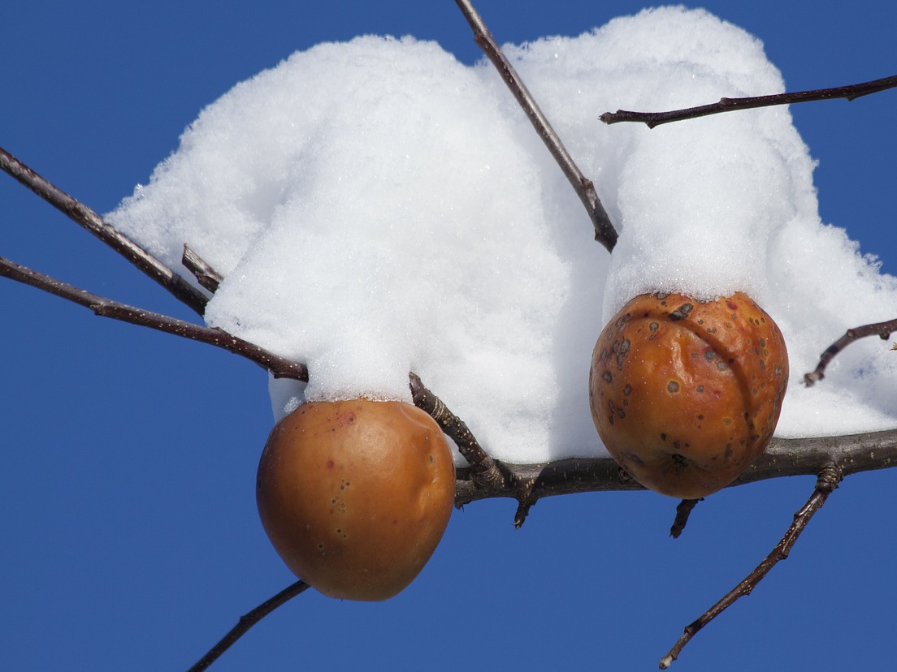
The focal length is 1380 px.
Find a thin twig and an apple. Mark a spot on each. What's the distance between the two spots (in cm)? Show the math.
Thin twig: at (765, 566), depth ~ 41.8 cm
Apple: at (686, 389), depth ~ 39.6 cm
Gap across the image ~ 6.0 cm
Depth gap = 41.8 - 39.6 = 2.2 cm
Distance = sqrt(gap across the image**2 + depth gap**2) = sqrt(6.0**2 + 2.2**2) = 6.4 cm
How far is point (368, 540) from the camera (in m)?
0.405
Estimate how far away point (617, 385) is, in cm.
40.6
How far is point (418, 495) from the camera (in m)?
0.411
